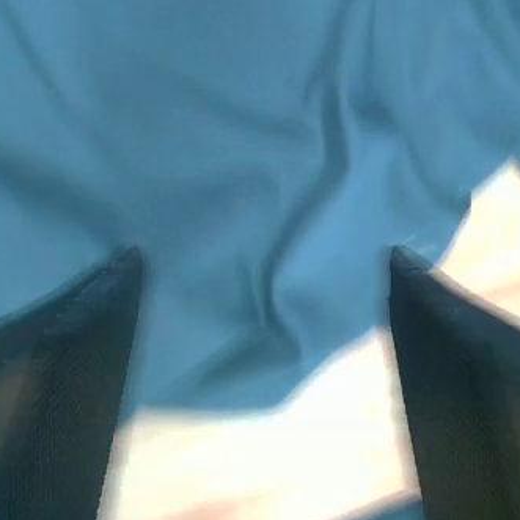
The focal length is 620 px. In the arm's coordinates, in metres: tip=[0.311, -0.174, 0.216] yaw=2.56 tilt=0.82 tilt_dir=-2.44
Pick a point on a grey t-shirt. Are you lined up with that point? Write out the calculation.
Grey t-shirt: pixel (242, 40)
Going straight down, the gripper lands at: (163, 184)
Error right in the image ≈ 0.045 m
Error up in the image ≈ 0.080 m
Image right, in the arm's axes = (cos(yaw), sin(yaw)) = (cos(2.56), sin(2.56)) = (-0.836, 0.549)
Image up, in the arm's axes = (-sin(yaw), cos(yaw)) = (-0.549, -0.836)
Move = error right × image right + error up × image up = 0.045 × (-0.836, 0.549) + 0.080 × (-0.549, -0.836) = (-0.082, -0.042) m
New position = tip + move = (0.311, -0.174) + (-0.082, -0.042) = (0.229, -0.216) m
Length of the move = √((-0.082)² + (-0.042)²) = 0.092 m
Lined up (within 0.02 m)? 0.092 ≥ 0.02, so no
